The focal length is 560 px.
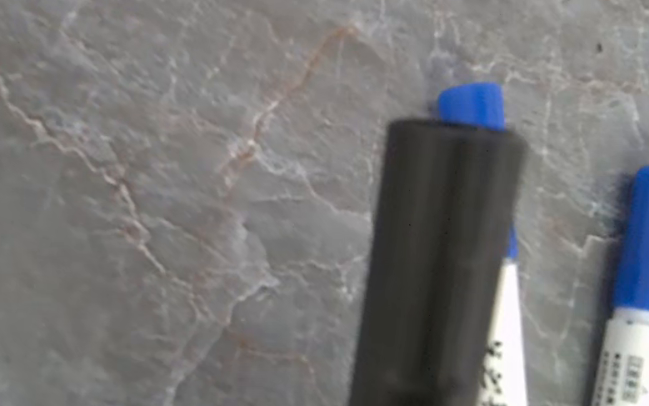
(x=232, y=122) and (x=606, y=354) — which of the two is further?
(x=606, y=354)

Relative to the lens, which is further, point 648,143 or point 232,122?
point 648,143

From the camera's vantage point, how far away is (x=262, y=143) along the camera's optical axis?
11.1 centimetres

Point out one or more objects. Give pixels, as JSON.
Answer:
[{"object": "black-capped pen", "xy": [416, 391]}]

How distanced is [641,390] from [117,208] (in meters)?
0.119

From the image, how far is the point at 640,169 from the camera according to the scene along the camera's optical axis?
0.148m

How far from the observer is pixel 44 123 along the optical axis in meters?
0.095

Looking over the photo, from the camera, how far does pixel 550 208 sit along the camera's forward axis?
0.461 ft

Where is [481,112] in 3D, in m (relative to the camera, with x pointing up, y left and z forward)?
(0.017, -0.032, 0.121)

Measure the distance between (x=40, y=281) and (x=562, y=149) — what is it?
12.0cm

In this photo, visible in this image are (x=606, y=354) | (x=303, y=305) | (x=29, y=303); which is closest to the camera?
(x=29, y=303)

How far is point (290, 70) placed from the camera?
115 millimetres

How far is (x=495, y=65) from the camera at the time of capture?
13.7 cm

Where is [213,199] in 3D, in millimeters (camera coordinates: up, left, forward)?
(0, 21, 106)

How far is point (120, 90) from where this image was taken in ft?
0.330

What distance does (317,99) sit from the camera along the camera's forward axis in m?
0.117
